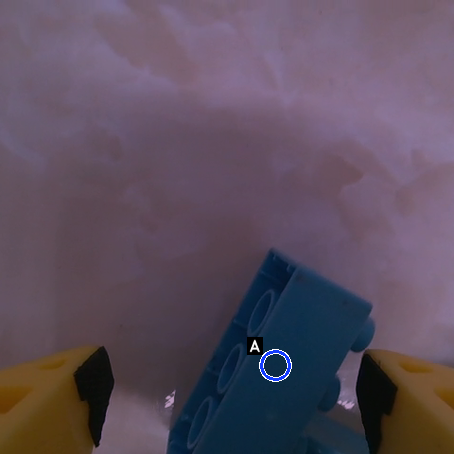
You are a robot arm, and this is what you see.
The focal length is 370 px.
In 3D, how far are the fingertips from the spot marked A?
20 mm
